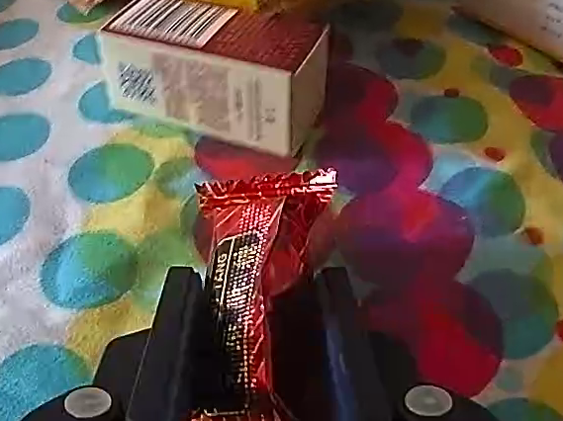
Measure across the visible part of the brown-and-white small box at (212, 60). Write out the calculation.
Real span ~ 3.7 cm
Opposite edges: (200, 131), (222, 7)
Apparent span = sqrt((222 - 200)**2 + (131 - 7)**2) = 126 px
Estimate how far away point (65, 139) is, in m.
0.180
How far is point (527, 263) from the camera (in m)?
0.138
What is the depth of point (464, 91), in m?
0.190
